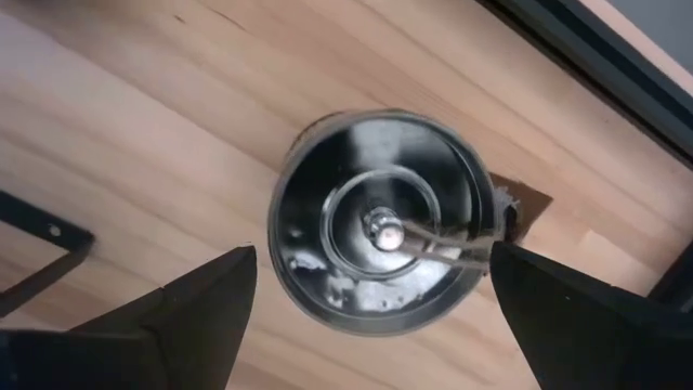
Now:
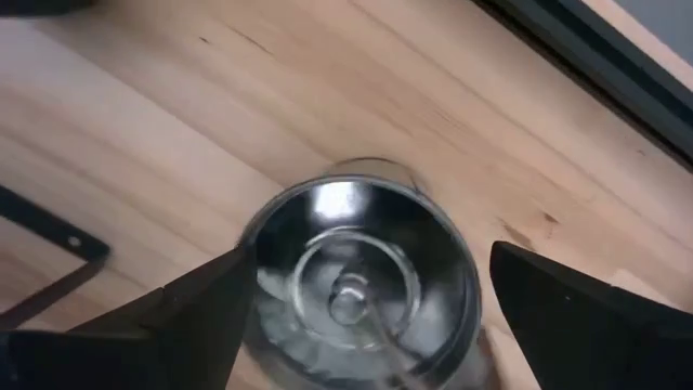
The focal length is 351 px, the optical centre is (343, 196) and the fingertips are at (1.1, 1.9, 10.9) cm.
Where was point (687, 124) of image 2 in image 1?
[659, 102]
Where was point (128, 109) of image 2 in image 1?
[110, 96]
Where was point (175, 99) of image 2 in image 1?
[155, 81]
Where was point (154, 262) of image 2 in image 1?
[136, 246]
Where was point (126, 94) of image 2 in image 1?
[104, 79]
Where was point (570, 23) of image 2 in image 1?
out of view
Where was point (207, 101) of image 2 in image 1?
[187, 82]
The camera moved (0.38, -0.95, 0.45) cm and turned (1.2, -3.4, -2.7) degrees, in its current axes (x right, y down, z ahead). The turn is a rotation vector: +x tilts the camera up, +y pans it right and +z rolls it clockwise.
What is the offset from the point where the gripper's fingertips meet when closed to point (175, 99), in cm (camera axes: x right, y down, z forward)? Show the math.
Match in image 1: (155, 81)
Lens distortion: small
With the camera's turn undone = (155, 81) rotated by (-1.2, 3.4, 2.7) degrees = (187, 84)
Shift in y = 84 - 99 = -15 px
Pixels from centre = 84 - 196 = -112 px
Depth = (focal length * move down - pixels from centre * move ahead) / shift = (351 * (-0.95) - (-112) * 0.45) / (-15) = (-333.45 - (-50.4)) / (-15) = -283.05 / (-15) = 18.9 cm
Right of the camera = (x - centre x) * depth / focal length = (175 - 343) * 18.9 / 351 = -9.0 cm
Down from the camera = (y - centre y) * depth / focal length = (99 - 196) * 18.9 / 351 = -5.2 cm
Offset = (right, down, depth) - fingertips = (-9.0, -5.2, 18.9) - (1.1, 1.9, 10.9) = (-10.1, -7.1, 8.0) cm
Would the fingertips close on that exact spot? no
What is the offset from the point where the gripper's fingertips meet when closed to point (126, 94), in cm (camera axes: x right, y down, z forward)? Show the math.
Match in image 1: (104, 79)
Lens distortion: small, but the point shifts too little to triangulate reliably
Depth: about 18.1 cm
Right of the camera = (x - centre x) * depth / focal length = (126 - 343) * 18.1 / 351 = -11.2 cm
Down from the camera = (y - centre y) * depth / focal length = (94 - 196) * 18.1 / 351 = -5.3 cm
Offset = (right, down, depth) - fingertips = (-11.2, -5.3, 18.1) - (1.1, 1.9, 10.9) = (-12.3, -7.2, 7.2) cm
Would the fingertips close on that exact spot? no
